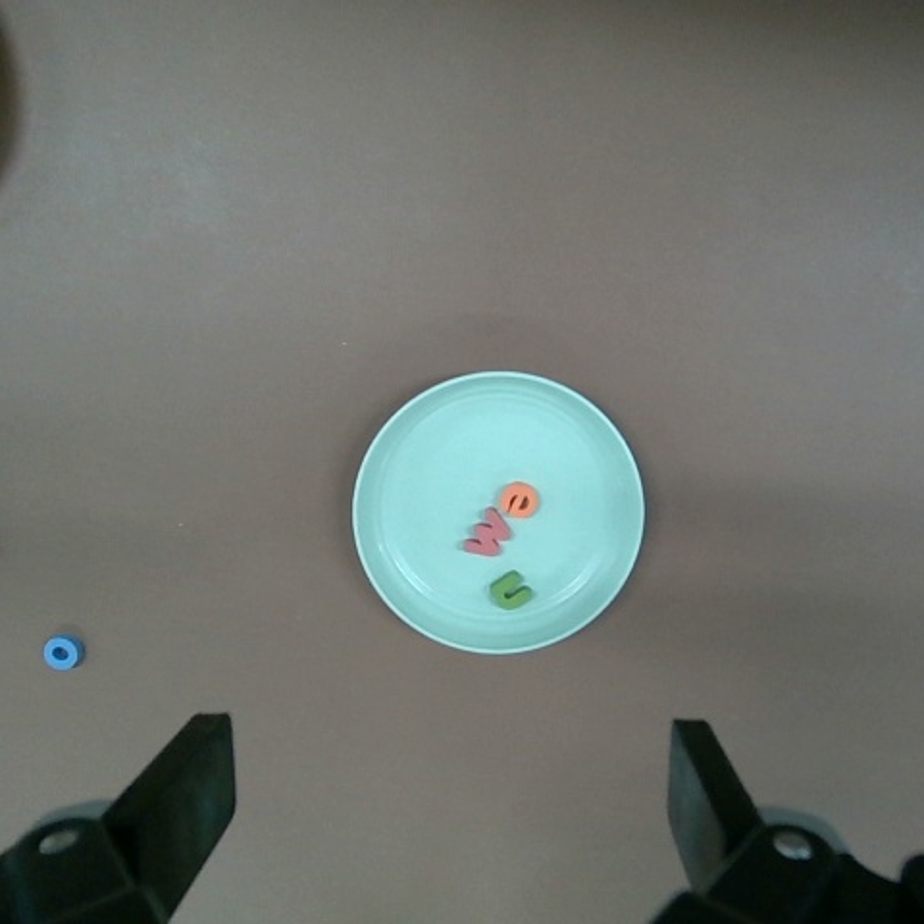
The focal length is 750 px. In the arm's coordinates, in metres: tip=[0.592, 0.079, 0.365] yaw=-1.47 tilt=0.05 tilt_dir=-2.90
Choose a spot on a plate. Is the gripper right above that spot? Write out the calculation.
Plate: pixel (487, 432)
Spot straight below the gripper: (483, 467)
Offset right in the image ≈ 0.004 m
Offset up in the image ≈ 0.025 m
Image right, in the arm's axes = (cos(yaw), sin(yaw)) = (cos(-1.47), sin(-1.47)) = (0.101, -0.995)
Image up, in the arm's axes = (-sin(yaw), cos(yaw)) = (0.995, 0.101)
Move = offset right × image right + offset up × image up = 0.004 × (0.101, -0.995) + 0.025 × (0.995, 0.101) = (0.025, -0.001) m
New position = tip + move = (0.592, 0.079) + (0.025, -0.001) = (0.617, 0.078) m
Length of the move = √(0.025² + (-0.001)²) = 0.025 m
Lined up (within 0.02 m)? 0.025 ≥ 0.02, so no
